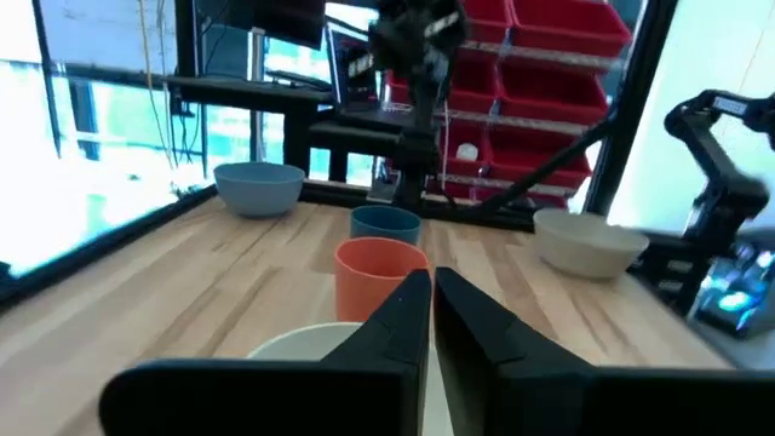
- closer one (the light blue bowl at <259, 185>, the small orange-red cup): the small orange-red cup
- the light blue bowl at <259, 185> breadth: 131 mm
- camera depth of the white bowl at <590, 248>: 561 mm
